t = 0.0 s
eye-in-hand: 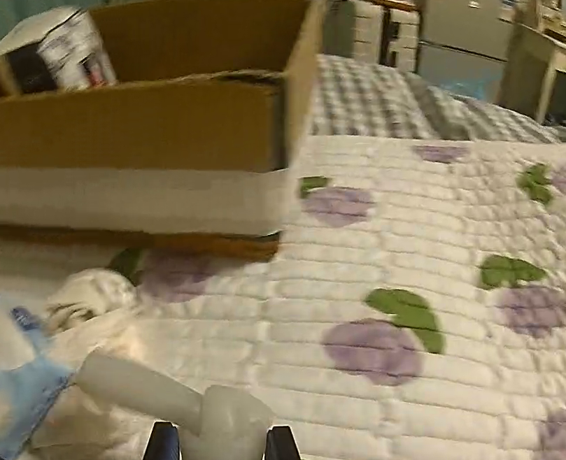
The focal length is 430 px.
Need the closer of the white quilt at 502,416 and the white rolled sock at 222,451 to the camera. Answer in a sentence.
Between the white rolled sock at 222,451 and the white quilt at 502,416, the nearer to the camera turns out to be the white rolled sock.
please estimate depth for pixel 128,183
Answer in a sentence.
Along the camera's viewing axis, pixel 128,183 is 208 millimetres out.
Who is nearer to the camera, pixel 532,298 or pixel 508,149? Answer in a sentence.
Weighing pixel 532,298 against pixel 508,149 for camera distance, the nearer is pixel 532,298.
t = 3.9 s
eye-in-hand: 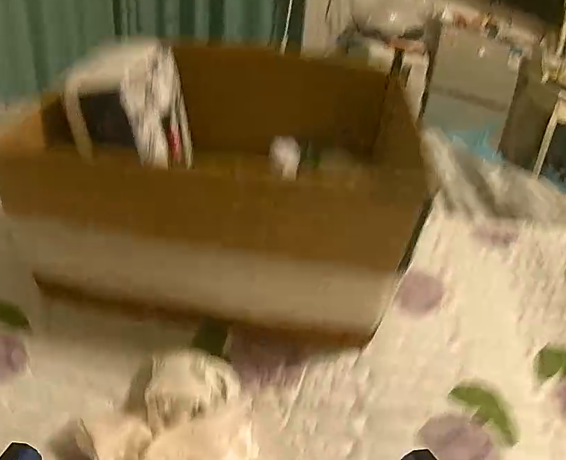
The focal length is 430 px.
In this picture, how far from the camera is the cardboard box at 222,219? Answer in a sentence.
The cardboard box at 222,219 appears at a camera distance of 182 millimetres.
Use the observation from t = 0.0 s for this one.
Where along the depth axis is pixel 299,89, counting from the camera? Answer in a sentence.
Pixel 299,89 has a depth from the camera of 202 millimetres.
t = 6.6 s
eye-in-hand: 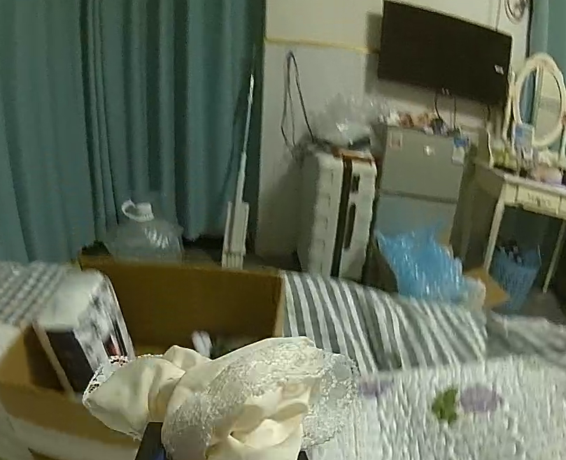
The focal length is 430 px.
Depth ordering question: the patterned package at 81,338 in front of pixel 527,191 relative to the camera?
Yes.
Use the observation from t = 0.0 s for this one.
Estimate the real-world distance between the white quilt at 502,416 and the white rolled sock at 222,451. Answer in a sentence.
The direct distance between the white quilt at 502,416 and the white rolled sock at 222,451 works out to 144 millimetres.
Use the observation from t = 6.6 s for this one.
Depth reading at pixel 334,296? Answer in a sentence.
Relative to the camera, pixel 334,296 sits at a depth of 583 millimetres.
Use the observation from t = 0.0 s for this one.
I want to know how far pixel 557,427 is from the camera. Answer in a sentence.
Seen from the camera, pixel 557,427 lies at a depth of 170 millimetres.
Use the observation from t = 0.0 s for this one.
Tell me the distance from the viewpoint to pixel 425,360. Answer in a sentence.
Measured from the camera, pixel 425,360 is 198 millimetres away.
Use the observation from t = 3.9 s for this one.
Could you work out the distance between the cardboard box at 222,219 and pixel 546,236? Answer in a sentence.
From the cardboard box at 222,219 to pixel 546,236 it is 293 millimetres.
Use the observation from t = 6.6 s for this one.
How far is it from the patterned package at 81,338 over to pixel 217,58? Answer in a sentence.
The distance separating the patterned package at 81,338 and pixel 217,58 is roughly 2010 millimetres.
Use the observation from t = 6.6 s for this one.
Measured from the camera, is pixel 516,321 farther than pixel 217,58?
No.
